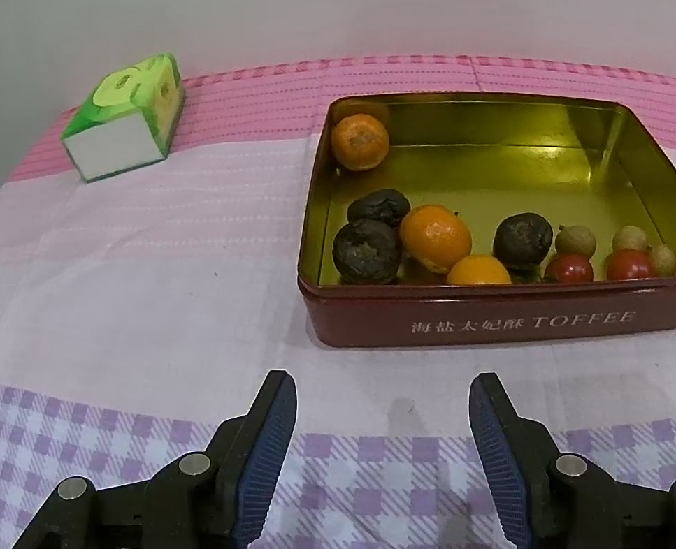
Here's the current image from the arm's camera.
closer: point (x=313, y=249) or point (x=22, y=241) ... point (x=313, y=249)
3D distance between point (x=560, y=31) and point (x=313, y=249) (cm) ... 40
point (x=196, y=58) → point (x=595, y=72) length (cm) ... 48
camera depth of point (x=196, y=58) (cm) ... 47
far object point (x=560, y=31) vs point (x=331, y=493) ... point (x=560, y=31)
